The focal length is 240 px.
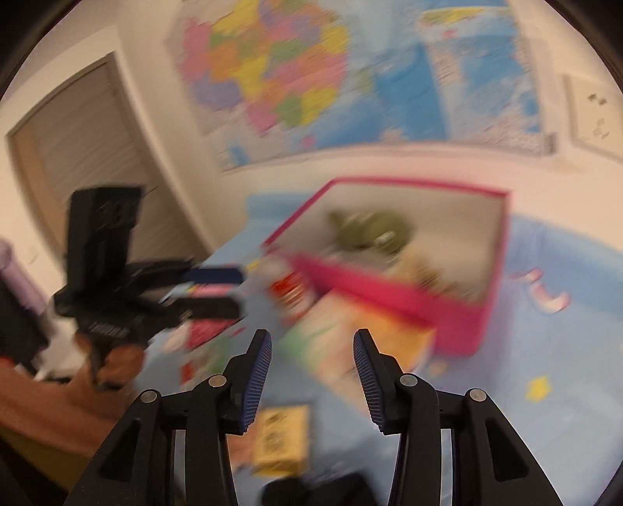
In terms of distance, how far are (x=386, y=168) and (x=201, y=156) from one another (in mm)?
787

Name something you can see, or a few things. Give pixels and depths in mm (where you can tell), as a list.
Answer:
- yellow packet [280,435]: 185 mm
- colourful tissue pack [350,338]
- green plush frog [370,230]: 326 mm
- pink box [389,295]: 206 mm

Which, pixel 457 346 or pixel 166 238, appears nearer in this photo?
pixel 457 346

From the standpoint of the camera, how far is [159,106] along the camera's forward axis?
0.764m

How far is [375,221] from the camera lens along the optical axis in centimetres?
32.2

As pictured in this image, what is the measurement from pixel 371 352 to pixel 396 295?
115 millimetres

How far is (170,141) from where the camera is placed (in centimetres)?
93.9

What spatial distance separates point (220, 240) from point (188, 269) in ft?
4.267

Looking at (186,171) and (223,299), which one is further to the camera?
(186,171)

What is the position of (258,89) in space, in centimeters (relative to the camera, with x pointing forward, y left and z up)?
(39.0, 11.6, 39.3)

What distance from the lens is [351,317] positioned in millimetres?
226

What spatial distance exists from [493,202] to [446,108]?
134mm

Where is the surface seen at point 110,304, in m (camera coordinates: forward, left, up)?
(0.117, 0.136, -0.020)

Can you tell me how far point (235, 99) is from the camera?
1.487ft

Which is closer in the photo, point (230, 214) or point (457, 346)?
point (457, 346)

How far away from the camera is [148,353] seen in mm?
378

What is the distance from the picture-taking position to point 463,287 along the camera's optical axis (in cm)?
24.8

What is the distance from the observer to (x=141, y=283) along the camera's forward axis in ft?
0.586
